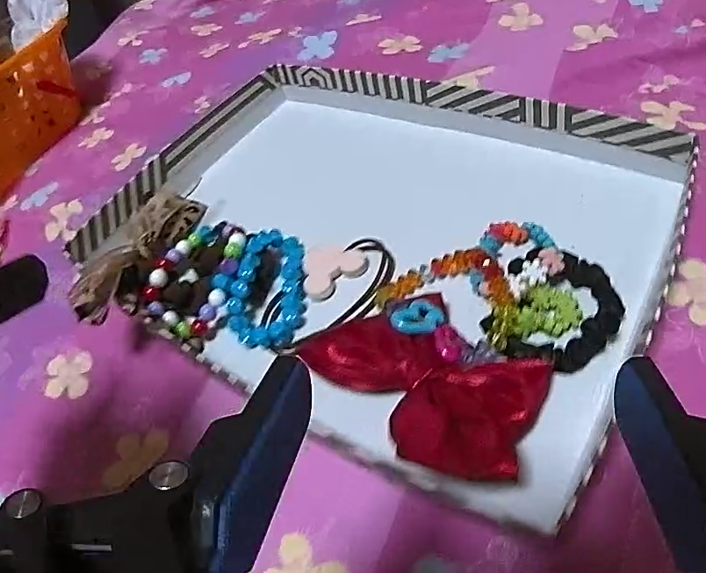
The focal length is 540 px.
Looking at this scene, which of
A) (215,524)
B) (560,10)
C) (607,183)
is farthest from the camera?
(560,10)

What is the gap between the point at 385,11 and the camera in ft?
1.798

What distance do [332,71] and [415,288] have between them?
20.0cm

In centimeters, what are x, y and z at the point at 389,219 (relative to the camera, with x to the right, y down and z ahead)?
(2.1, -3.8, 31.2)

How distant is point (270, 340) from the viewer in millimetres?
273

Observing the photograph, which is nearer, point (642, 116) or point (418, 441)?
point (418, 441)

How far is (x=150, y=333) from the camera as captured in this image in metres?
0.306

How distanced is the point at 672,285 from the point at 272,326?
200mm

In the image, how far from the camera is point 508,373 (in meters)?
0.211

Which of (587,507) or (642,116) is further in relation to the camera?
(642,116)

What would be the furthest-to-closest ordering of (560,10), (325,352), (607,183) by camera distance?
(560,10) > (607,183) > (325,352)

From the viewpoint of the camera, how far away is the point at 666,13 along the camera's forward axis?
1.337 ft

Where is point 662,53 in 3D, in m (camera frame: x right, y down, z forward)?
(0.238, -0.181, 0.344)

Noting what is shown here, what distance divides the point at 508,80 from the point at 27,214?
43.5 cm

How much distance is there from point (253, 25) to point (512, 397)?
586 millimetres

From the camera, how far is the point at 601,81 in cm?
35.1

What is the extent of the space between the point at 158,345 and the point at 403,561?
0.183 m

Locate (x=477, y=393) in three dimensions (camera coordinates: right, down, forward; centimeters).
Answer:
(4.8, 4.3, 20.7)

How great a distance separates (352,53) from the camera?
0.486m

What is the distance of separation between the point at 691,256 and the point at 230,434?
0.247 metres

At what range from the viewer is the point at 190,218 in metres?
0.351

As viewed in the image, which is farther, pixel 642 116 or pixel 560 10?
pixel 560 10

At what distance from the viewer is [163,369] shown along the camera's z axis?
285 mm
